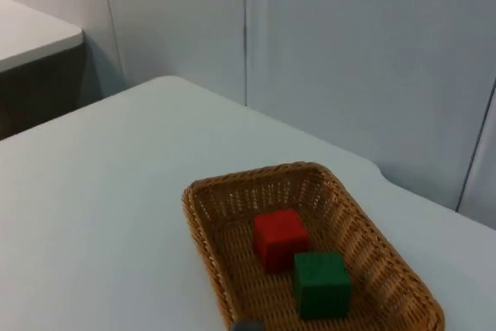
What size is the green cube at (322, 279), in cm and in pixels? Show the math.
Actual span ≈ 6.7 cm
Edge pixels: (322, 253), (322, 318)
Span in pixels = 318 - 253 = 65 px
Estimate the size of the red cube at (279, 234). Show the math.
Actual span ≈ 6.7 cm
Edge pixels: (275, 212), (286, 270)
Span in pixels = sqrt((286 - 275)^2 + (270 - 212)^2) = 59 px
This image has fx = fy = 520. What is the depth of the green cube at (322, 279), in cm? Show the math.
Distance = focal length * actual span / span in pixels = 520 * 6.7 / 65 = 53.6 cm
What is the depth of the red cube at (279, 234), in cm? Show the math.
Distance = focal length * actual span / span in pixels = 520 * 6.7 / 59 = 59.1 cm
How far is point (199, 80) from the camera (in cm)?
99.4
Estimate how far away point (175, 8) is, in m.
0.942
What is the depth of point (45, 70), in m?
1.390
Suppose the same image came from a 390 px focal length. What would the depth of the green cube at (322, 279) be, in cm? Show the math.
Distance = focal length * actual span / span in pixels = 390 * 6.7 / 65 = 40.2 cm
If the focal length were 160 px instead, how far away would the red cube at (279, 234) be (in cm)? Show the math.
Distance = focal length * actual span / span in pixels = 160 * 6.7 / 59 = 18.2 cm
